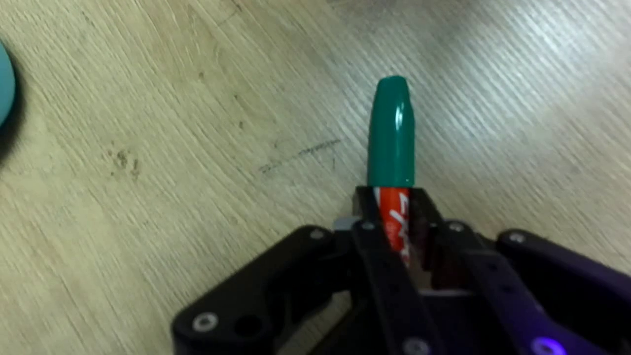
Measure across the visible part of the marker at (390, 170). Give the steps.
True size ≈ 2.1 cm
Opposite edges: (367, 170), (414, 170)
Size in pixels = 414 - 367 = 47 px
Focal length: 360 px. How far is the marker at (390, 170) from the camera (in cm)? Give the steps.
Depth = focal length · true size / size in pixels = 360 · 2.1 / 47 = 16.1 cm
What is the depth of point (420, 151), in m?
0.172
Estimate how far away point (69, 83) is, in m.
0.197
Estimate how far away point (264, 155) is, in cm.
18.1
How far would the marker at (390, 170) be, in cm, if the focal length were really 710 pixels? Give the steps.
Depth = focal length · true size / size in pixels = 710 · 2.1 / 47 = 31.7 cm
